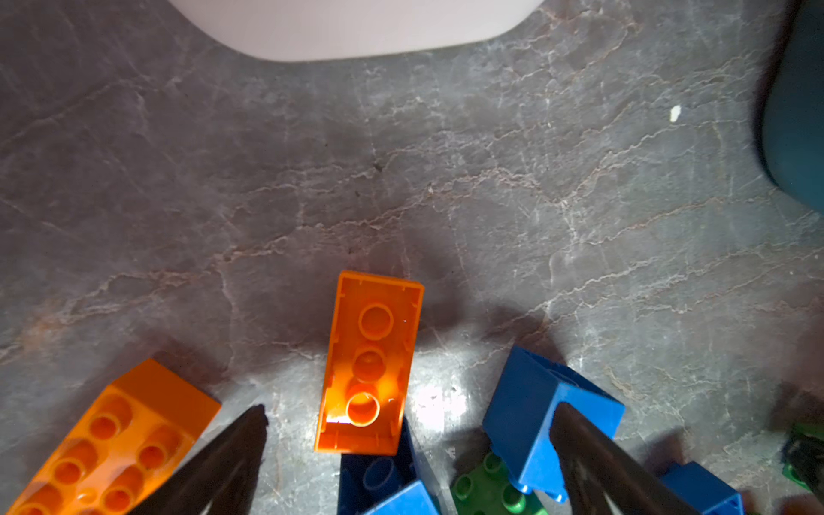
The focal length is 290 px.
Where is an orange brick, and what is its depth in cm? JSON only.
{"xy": [376, 317], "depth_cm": 11.1}
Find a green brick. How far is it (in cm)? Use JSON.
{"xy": [485, 494], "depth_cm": 12.5}
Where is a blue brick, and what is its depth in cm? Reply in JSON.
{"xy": [539, 383], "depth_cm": 11.3}
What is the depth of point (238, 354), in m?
0.114
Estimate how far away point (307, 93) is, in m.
0.110
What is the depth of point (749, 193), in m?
0.149
